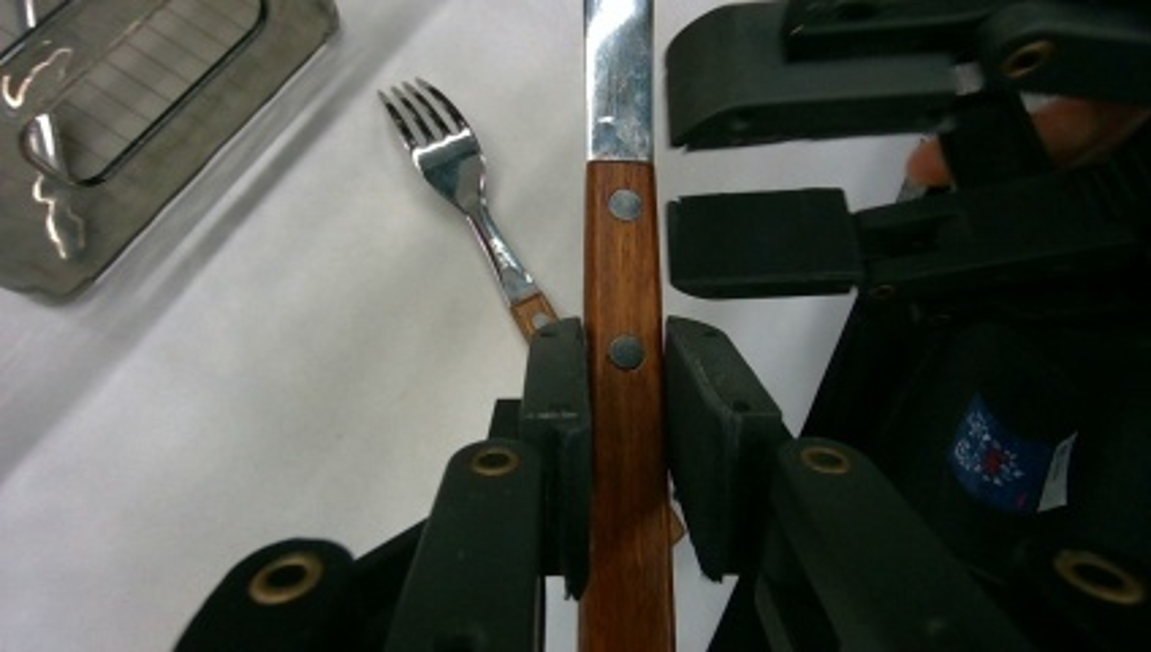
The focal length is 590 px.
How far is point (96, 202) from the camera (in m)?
0.176
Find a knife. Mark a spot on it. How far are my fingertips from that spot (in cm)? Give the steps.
Where the fingertips would meet: pixel (625, 365), depth: about 11.4 cm
Knife: pixel (625, 604), depth: about 8.3 cm
Ahead = object depth - fingertip depth = 8.3 - 11.4 = -3.1 cm
Right of the fingertips: about -0.2 cm
Down from the fingertips: about 3.2 cm
Straight-line distance = sqrt(ahead^2 + right^2 + down^2) = sqrt((-3.1)^2 + (-0.2)^2 + 3.2^2) = 4.5 cm
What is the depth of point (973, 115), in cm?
13.9
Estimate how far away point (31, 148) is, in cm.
14.9
